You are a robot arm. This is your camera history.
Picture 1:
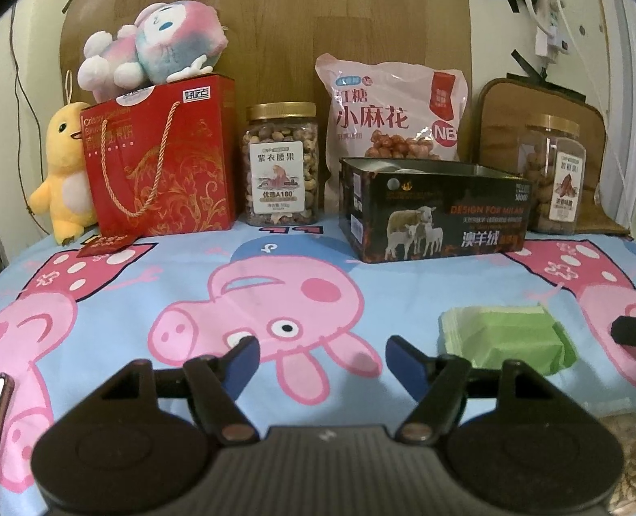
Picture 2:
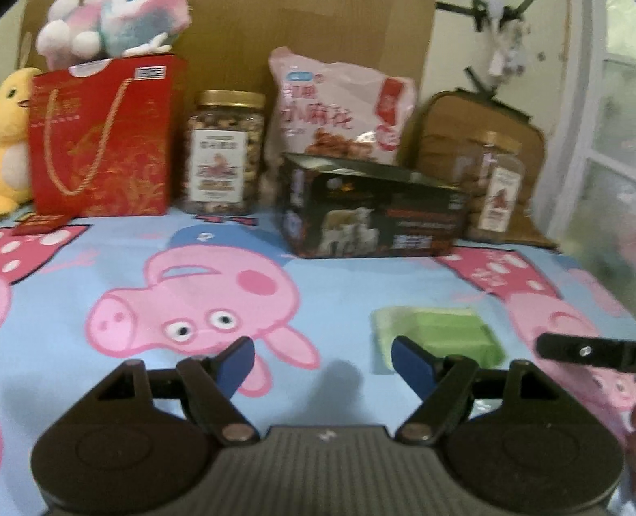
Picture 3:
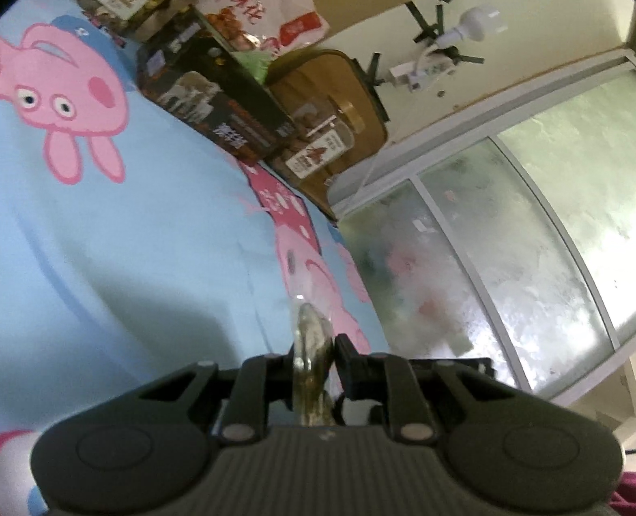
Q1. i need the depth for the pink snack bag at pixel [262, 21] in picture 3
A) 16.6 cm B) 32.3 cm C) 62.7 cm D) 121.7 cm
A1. B) 32.3 cm

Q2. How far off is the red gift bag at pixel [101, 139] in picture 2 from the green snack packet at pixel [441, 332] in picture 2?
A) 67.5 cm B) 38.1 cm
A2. B) 38.1 cm

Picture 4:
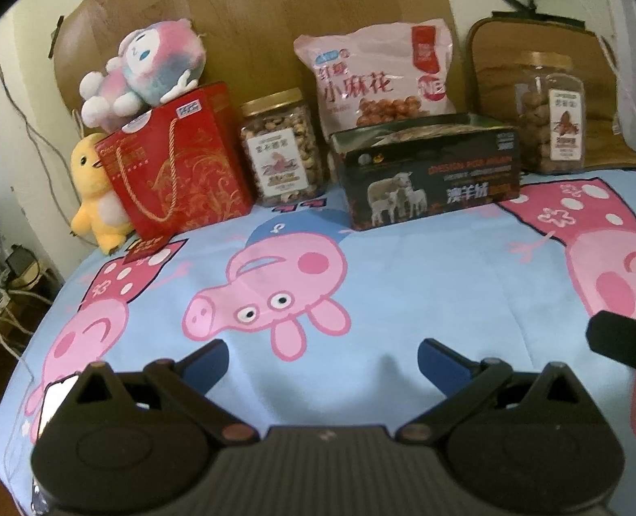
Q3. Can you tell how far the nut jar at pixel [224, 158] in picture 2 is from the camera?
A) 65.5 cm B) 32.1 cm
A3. B) 32.1 cm

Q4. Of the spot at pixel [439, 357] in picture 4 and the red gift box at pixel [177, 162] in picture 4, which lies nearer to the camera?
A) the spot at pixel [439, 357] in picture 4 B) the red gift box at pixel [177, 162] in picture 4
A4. A) the spot at pixel [439, 357] in picture 4

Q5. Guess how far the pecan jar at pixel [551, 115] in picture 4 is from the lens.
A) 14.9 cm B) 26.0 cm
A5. B) 26.0 cm

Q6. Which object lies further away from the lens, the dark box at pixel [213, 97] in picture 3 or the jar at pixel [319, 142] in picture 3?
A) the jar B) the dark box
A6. A) the jar

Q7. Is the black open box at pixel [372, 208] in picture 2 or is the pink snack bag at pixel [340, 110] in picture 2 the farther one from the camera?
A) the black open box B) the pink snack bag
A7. B) the pink snack bag

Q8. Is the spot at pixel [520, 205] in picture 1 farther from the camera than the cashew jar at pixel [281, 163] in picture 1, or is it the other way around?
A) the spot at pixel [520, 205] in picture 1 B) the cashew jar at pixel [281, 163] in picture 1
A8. B) the cashew jar at pixel [281, 163] in picture 1

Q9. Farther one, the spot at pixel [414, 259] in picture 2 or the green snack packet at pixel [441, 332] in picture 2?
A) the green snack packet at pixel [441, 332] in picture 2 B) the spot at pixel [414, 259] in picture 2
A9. B) the spot at pixel [414, 259] in picture 2

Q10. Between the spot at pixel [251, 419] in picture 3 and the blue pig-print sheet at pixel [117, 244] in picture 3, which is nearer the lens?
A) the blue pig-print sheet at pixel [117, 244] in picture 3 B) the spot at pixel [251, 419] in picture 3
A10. B) the spot at pixel [251, 419] in picture 3

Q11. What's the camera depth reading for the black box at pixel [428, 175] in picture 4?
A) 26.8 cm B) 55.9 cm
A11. A) 26.8 cm

